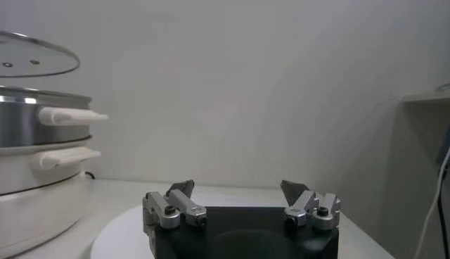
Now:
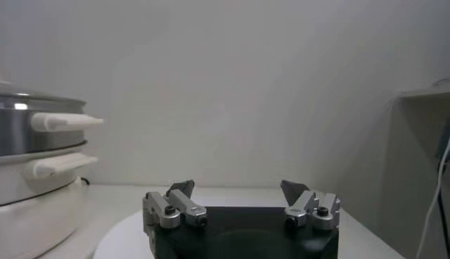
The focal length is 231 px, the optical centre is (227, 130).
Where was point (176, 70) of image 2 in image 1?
[180, 69]
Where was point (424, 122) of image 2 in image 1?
[427, 127]
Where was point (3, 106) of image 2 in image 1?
[14, 100]
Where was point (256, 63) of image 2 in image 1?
[260, 64]
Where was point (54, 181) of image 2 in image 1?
[58, 173]
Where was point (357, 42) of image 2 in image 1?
[361, 45]
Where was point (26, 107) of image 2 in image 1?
[35, 101]
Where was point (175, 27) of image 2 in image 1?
[180, 27]
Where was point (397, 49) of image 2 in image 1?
[401, 53]
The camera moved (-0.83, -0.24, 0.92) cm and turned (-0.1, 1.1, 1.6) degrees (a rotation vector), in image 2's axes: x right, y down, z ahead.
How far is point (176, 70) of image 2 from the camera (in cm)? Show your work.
Match in image 1: (180, 69)
Lens distortion: small
Without the rotation = (180, 69) rotated by (0.1, -1.1, -1.6) degrees = (174, 70)
Disparity in x = 174 − 176 = -2 px, too small to triangulate
Depth ≈ 63.7 cm
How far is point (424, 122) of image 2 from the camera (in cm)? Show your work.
Match in image 1: (427, 127)
Lens distortion: small
Without the rotation = (427, 127) rotated by (0.1, -1.1, -1.6) degrees = (419, 121)
Disparity in x = 419 − 424 = -5 px, too small to triangulate
Depth ≈ 68.6 cm
